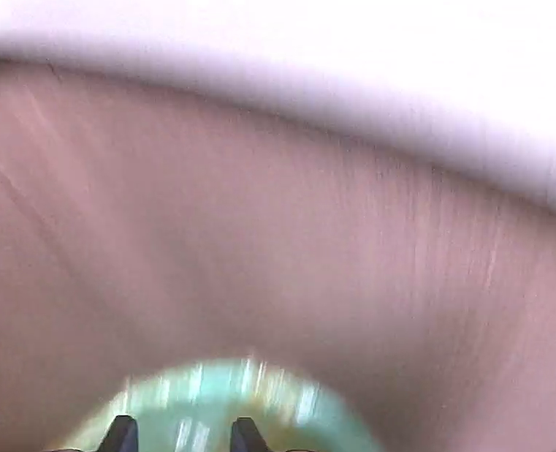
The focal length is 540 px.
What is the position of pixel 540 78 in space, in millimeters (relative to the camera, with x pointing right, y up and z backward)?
(67, 38, -123)

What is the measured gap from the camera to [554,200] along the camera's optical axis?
0.474 feet

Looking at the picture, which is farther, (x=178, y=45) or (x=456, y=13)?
(x=178, y=45)

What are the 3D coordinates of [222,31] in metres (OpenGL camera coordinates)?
(-0.016, 0.065, -0.173)

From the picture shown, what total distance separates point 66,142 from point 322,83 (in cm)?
22.1

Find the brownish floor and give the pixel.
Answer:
(248, 246)

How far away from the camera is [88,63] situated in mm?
234

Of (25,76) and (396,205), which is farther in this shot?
(25,76)

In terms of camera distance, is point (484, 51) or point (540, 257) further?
point (540, 257)

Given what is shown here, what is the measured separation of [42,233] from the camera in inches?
15.21

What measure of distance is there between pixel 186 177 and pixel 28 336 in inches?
9.13

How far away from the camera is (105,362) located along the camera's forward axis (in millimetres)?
501

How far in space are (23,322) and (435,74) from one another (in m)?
0.38

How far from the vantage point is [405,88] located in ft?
0.49

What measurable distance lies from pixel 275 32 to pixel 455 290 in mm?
129

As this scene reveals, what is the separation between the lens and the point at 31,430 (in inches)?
17.38

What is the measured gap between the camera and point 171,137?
25.4 centimetres

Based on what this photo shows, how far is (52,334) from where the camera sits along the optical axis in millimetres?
429
